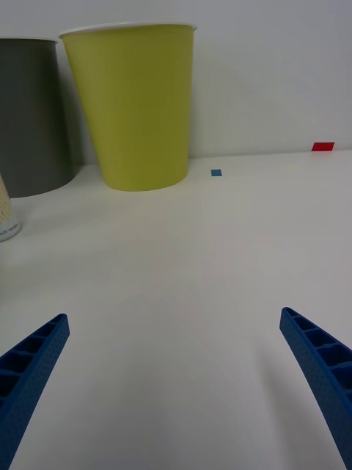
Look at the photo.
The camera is eighteen centimetres above the tabletop.
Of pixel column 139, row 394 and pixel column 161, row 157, pixel column 161, row 157 is higher.
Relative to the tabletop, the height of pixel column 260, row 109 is nine centimetres.
